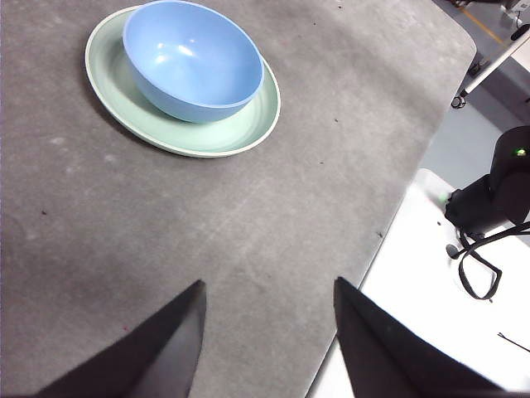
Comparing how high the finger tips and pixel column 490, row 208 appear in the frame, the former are lower.
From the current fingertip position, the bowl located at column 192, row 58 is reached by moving 89 millimetres left, 71 millimetres up and 347 millimetres forward.
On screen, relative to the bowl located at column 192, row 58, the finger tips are lower.
